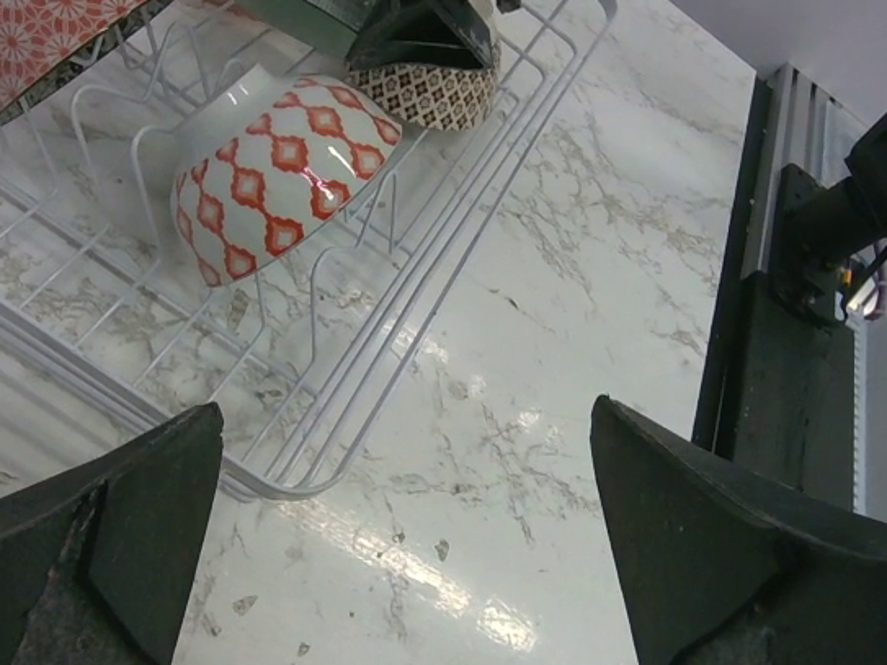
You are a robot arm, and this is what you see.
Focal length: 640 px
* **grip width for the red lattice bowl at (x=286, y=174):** 6cm
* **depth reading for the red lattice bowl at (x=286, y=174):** 25cm
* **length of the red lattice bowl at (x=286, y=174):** 10cm
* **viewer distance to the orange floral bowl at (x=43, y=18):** 24cm
